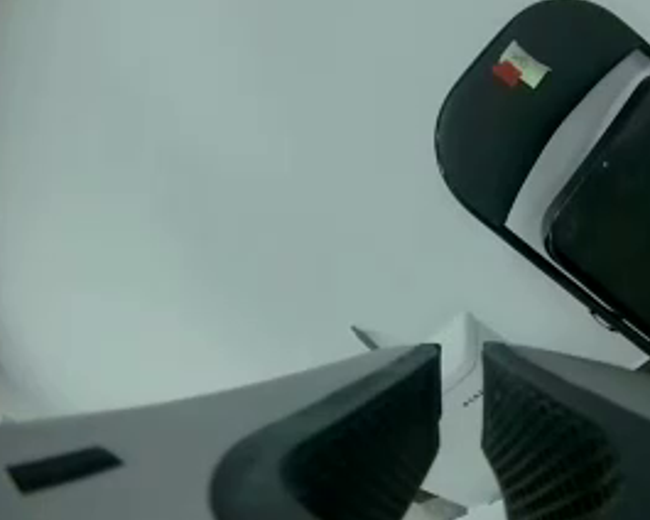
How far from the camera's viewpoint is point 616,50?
0.43 metres

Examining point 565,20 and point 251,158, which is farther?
point 251,158

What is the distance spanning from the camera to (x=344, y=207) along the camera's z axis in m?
0.85

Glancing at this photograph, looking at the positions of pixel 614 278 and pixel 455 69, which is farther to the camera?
pixel 455 69

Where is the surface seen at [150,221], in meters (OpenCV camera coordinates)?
(-0.512, -0.094, 1.123)

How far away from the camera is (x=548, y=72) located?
0.48 metres

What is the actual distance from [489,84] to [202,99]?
0.66 m

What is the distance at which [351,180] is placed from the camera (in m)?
0.81

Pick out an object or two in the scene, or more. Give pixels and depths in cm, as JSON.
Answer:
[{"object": "chair", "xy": [638, 197], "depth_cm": 48.5}]

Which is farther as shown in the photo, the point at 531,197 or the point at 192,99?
the point at 192,99

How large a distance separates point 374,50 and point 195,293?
0.88 metres

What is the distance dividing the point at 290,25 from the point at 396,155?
13.83 inches

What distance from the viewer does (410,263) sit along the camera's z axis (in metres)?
0.86

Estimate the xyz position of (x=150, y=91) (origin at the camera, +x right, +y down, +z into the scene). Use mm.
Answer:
(-464, -394, 902)

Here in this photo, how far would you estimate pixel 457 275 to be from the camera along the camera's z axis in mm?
841

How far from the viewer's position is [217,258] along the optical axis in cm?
107.8

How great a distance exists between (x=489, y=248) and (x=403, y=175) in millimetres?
258

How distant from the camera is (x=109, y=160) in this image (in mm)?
1079
